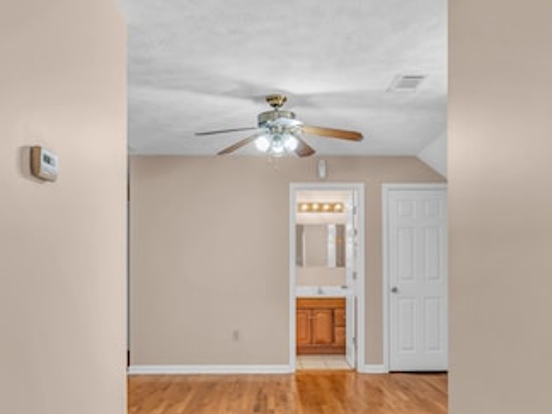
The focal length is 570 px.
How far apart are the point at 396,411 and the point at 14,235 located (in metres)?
3.45

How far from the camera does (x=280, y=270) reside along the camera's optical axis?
5903 mm

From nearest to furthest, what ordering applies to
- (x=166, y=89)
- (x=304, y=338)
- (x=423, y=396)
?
(x=166, y=89), (x=423, y=396), (x=304, y=338)

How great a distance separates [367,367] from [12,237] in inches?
189

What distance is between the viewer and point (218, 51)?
3270mm

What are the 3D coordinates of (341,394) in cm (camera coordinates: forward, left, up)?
(483, -57, -165)

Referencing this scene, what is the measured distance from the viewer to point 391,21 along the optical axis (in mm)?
2885

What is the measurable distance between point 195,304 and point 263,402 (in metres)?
1.67

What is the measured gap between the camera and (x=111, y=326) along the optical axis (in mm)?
2491

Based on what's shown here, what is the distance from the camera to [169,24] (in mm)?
2920

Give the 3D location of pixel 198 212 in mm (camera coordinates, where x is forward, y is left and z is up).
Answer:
(5995, 817, -69)

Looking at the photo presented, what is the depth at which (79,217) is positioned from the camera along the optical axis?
2.15 meters

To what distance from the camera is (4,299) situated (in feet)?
4.99

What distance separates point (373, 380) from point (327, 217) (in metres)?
2.88

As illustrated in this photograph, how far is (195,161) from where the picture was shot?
239 inches

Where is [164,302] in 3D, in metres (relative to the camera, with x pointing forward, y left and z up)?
(5.88, 1.17, -1.01)

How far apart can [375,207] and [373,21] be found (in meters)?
3.30

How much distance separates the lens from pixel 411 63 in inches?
136

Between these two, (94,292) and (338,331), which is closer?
(94,292)

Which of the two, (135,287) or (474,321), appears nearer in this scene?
(474,321)

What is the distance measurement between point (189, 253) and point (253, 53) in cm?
307

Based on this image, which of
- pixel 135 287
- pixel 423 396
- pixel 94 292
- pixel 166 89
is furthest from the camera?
pixel 135 287

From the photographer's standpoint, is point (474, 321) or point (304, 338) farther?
point (304, 338)
